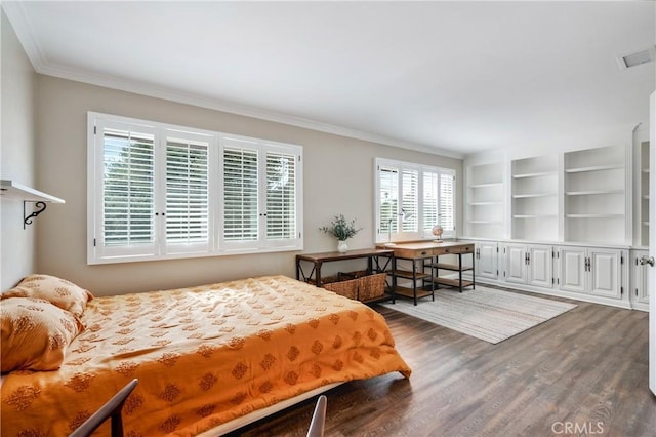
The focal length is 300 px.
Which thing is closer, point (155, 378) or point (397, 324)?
point (155, 378)

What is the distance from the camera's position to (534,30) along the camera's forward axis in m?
2.07

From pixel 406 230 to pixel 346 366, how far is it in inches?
132

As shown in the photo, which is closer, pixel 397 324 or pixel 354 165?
pixel 397 324

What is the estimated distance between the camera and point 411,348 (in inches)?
114

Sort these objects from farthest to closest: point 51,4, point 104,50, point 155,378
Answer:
point 104,50 > point 51,4 > point 155,378

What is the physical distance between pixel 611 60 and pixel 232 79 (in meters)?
3.17

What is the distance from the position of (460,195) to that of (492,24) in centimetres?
456

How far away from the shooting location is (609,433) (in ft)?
5.70

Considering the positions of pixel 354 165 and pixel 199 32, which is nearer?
pixel 199 32

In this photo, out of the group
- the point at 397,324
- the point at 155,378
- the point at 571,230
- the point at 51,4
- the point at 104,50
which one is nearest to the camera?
the point at 155,378

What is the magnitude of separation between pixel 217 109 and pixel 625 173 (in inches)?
217

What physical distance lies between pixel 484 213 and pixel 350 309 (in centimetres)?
497

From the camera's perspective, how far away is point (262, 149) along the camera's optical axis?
3.65 meters

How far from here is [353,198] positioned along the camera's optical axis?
14.8 feet

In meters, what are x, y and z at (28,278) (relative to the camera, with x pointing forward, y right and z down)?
(2.10, -2.06, 0.41)

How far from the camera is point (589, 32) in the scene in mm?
2078

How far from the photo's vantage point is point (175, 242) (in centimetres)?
308

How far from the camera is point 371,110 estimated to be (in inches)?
143

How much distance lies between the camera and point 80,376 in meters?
1.39

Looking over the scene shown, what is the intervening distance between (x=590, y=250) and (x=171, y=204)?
18.3 feet

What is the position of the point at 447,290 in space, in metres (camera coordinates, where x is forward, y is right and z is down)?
(5.10, 2.00, 1.21)

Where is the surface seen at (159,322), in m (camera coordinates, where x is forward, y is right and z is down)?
(2.06, -1.14, 0.70)
